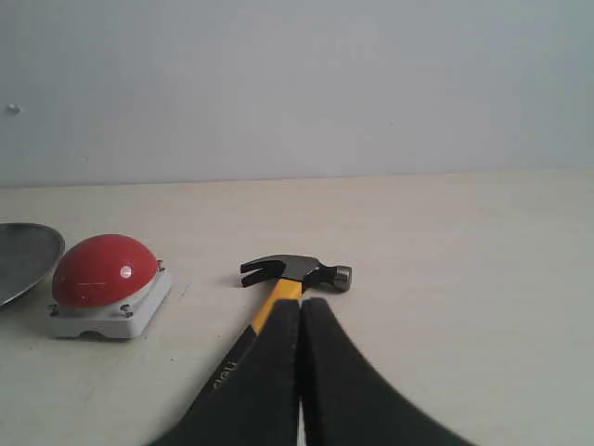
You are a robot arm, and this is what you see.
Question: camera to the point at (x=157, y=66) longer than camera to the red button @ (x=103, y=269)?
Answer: Yes

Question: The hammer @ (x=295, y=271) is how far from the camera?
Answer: 44.8 centimeters

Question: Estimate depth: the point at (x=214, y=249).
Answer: 54.6 centimeters

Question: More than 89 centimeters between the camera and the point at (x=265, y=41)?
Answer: No

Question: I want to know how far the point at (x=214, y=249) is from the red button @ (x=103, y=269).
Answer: 16.1 centimeters

